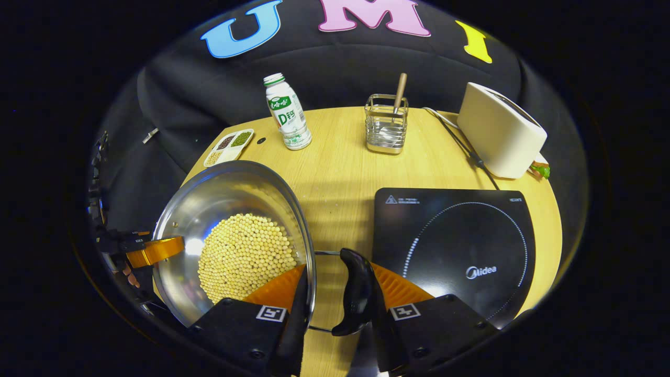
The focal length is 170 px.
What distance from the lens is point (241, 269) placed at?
17.0 centimetres

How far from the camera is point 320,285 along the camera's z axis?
0.194 metres

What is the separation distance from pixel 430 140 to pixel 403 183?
0.554 feet

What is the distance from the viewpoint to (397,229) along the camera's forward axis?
17.7 centimetres

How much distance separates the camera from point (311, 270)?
109mm

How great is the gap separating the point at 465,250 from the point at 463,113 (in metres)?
0.382

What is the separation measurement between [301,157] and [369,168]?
0.150 m

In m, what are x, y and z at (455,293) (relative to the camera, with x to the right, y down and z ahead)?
(0.129, 0.125, 0.116)

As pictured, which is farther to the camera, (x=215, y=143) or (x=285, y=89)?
(x=215, y=143)

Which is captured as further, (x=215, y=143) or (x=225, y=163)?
(x=215, y=143)

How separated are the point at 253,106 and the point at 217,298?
0.717 metres

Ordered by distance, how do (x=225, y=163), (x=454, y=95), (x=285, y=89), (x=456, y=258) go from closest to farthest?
(x=456, y=258) → (x=225, y=163) → (x=285, y=89) → (x=454, y=95)

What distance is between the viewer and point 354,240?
0.745ft

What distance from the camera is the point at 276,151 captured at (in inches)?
15.16

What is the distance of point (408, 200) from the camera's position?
7.76 inches

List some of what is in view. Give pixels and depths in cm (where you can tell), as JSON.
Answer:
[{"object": "cooktop", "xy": [455, 246], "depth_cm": 15.0}, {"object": "white bottle", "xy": [287, 112], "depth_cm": 28.1}, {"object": "wire holder", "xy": [386, 124]}, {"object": "white toaster", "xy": [500, 131]}]

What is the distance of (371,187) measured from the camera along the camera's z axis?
27.9 cm

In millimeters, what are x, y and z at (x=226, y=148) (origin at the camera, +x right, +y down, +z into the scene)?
(-323, -145, 403)
